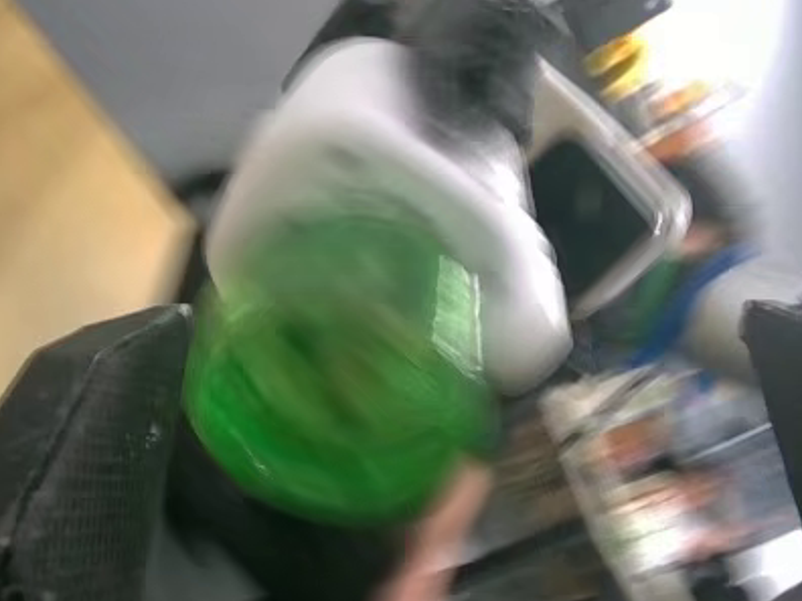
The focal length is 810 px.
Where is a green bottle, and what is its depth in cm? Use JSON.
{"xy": [339, 448], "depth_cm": 11.3}
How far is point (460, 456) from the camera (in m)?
0.114
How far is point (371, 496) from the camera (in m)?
0.112
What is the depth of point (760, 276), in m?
0.344
